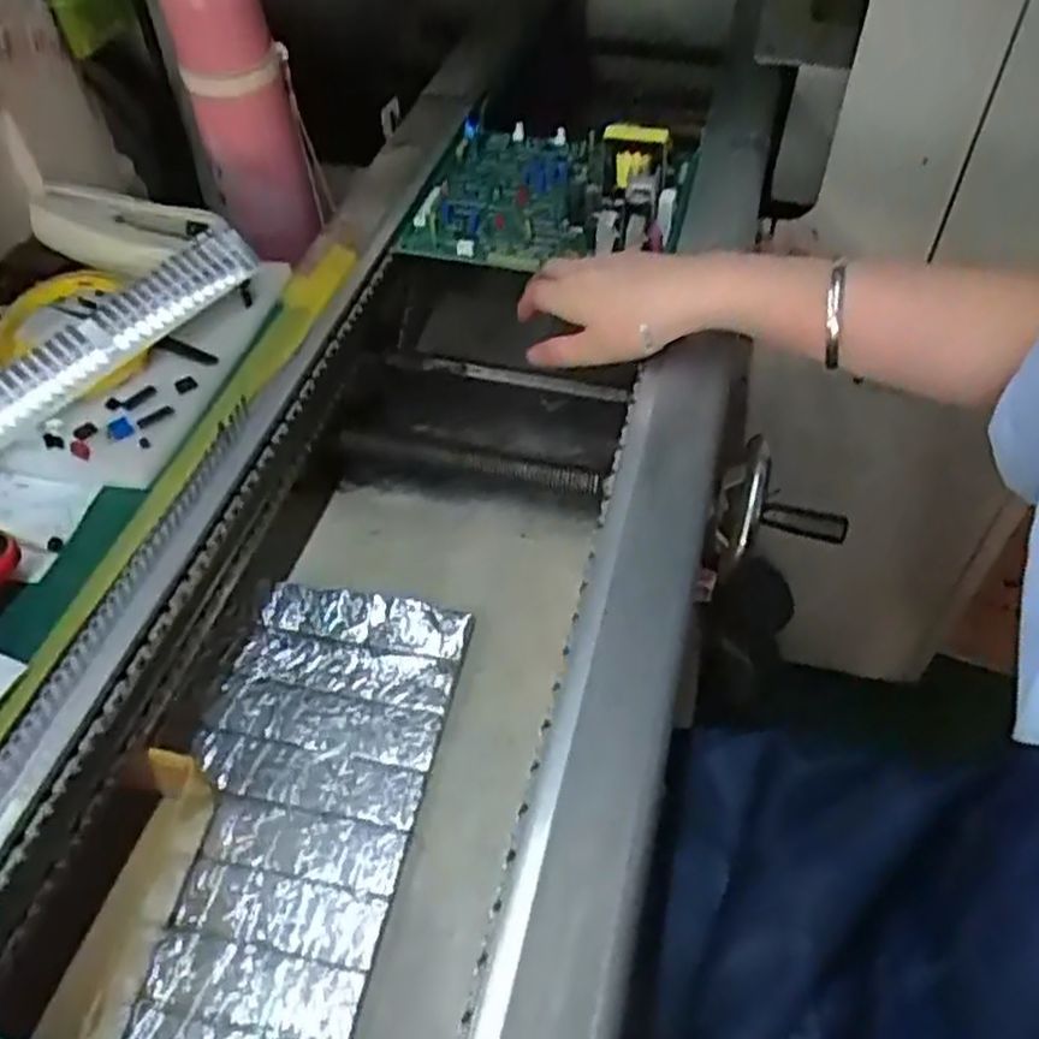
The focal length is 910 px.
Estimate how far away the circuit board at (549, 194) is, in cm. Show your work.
Opposite edges: (422, 200), (664, 206)
Actual size ≈ 16.7 cm
Size in pixels = √((664 - 422)² + (206 - 200)²) = 242 px
Distance from the camera = focal length × actual size / size in pixels = 910 × 16.7 / 242 = 62.8 cm
